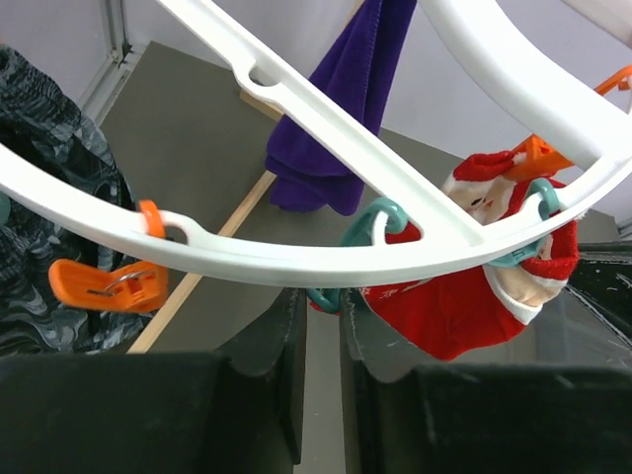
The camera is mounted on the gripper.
The spot at (242, 375) is how far from the camera? [inches]
=> Roughly 1.6 inches.
What distance is the spot at (481, 257) from the camera at? [inches]
=> Roughly 4.4 inches.
Which of these two is further from the camera: the spot at (511, 243), the spot at (348, 225)?
=> The spot at (348, 225).
Estimate the distance between the camera and the spot at (269, 179). [inches]
=> Roughly 24.9 inches.
Give me the direct distance from the spot at (122, 95) to the spot at (511, 243). [inches]
=> Roughly 26.2 inches.
Let me know the depth of the spot at (150, 73). [inches]
=> Roughly 25.6 inches.
